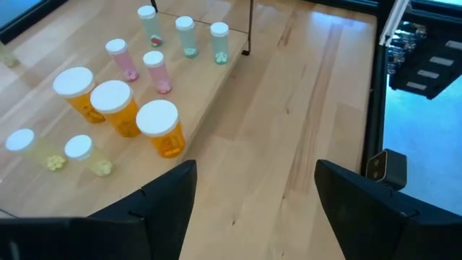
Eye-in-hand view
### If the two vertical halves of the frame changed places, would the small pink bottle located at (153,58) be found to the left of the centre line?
No.

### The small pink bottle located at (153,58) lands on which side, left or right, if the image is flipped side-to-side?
Right.

